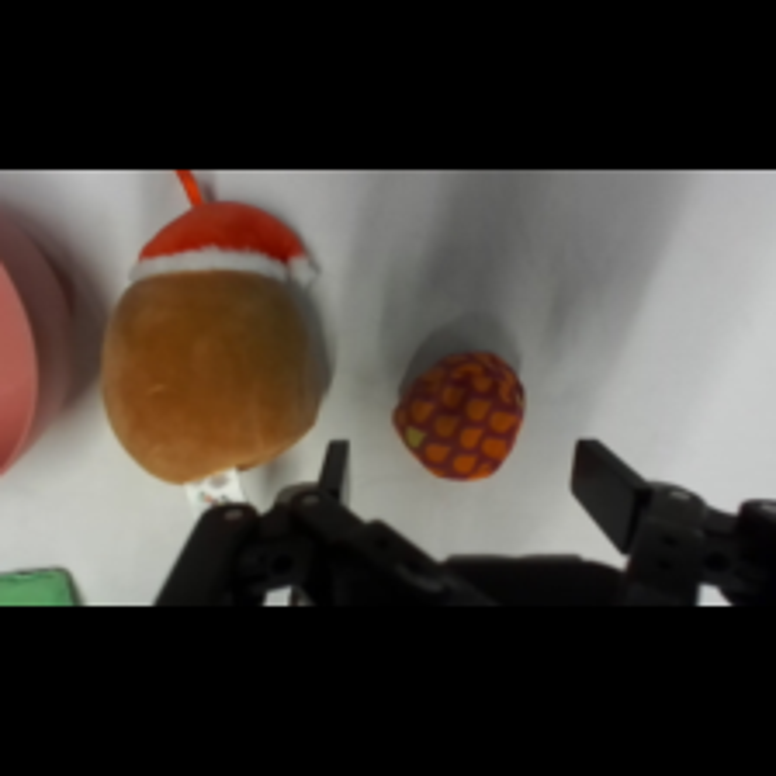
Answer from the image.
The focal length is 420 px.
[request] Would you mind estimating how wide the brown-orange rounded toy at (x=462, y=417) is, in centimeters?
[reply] 6 cm.
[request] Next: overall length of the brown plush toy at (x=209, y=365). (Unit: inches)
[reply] 5 in.
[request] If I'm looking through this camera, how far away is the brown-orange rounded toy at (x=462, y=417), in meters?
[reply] 0.20 m.
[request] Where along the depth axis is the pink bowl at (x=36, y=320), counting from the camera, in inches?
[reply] 7 in.
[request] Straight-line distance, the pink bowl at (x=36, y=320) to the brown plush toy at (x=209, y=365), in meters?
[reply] 0.08 m.
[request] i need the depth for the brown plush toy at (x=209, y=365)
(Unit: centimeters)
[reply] 17 cm.
